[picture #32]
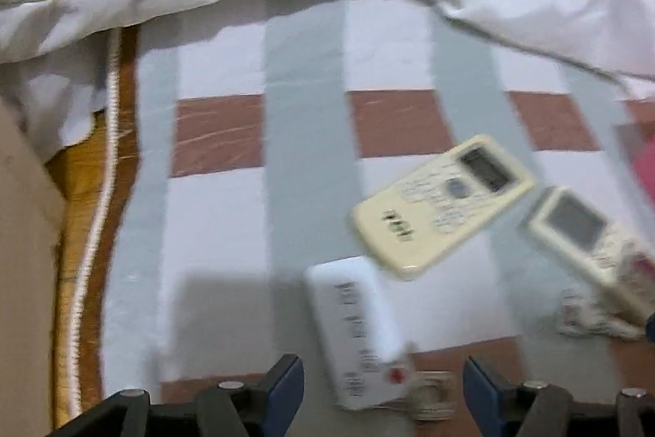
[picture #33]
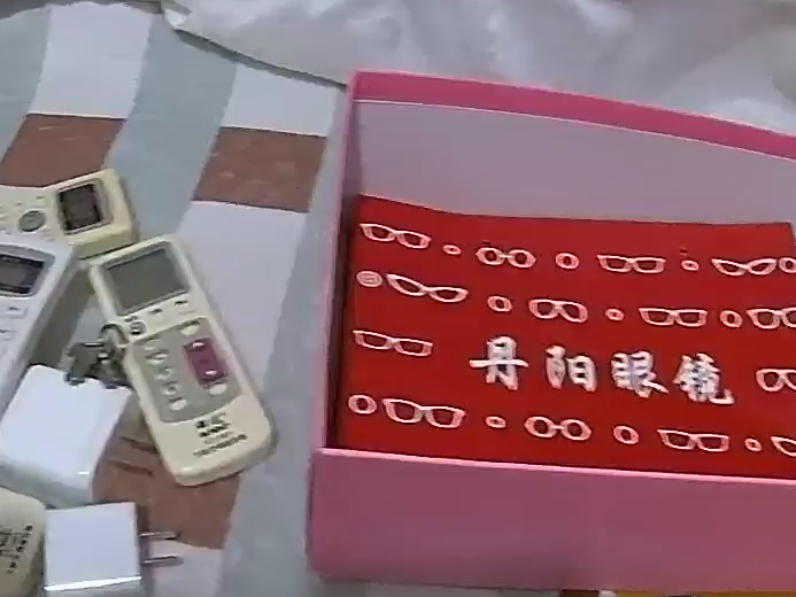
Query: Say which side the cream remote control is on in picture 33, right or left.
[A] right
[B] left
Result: [B]
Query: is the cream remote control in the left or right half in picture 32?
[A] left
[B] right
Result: [B]
